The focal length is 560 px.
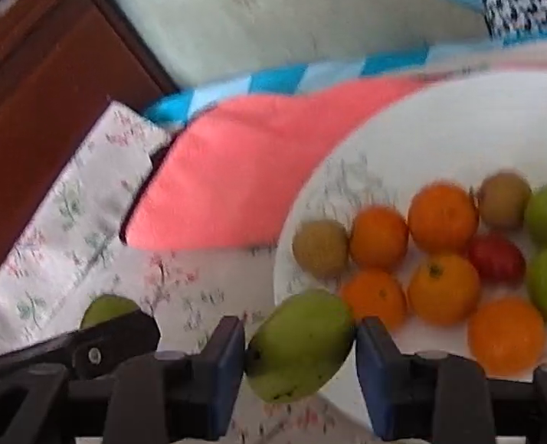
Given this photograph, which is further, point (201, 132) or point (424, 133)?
point (201, 132)

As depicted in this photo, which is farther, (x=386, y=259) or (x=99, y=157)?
(x=99, y=157)

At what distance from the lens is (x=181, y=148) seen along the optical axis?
385 millimetres

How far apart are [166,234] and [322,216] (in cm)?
11.5

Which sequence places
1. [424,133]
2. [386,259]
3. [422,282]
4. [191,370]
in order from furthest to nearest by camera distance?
1. [424,133]
2. [386,259]
3. [422,282]
4. [191,370]

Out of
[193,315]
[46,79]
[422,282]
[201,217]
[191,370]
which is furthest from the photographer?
[46,79]

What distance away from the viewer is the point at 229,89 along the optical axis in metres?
0.497

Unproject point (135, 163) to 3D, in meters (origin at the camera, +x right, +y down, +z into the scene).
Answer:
(-0.118, -0.050, 0.480)

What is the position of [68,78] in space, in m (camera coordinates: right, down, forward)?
(-0.183, -0.126, 0.475)

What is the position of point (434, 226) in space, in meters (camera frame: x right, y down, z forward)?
(0.070, 0.002, 0.244)

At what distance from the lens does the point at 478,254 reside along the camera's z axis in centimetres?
23.2

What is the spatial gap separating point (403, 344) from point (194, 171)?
191 millimetres

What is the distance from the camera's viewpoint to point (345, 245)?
10.47 inches

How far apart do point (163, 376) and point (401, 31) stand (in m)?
0.370

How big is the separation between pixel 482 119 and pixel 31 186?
357mm

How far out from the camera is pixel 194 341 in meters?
0.315

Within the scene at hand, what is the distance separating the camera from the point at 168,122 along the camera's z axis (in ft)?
1.673

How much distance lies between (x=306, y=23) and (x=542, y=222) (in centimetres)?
28.9

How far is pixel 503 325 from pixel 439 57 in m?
0.238

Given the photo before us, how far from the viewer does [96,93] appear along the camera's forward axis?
1.641 ft

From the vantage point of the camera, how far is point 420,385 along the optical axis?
0.097 m

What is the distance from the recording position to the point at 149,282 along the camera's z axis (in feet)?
1.216

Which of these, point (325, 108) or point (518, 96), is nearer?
point (518, 96)
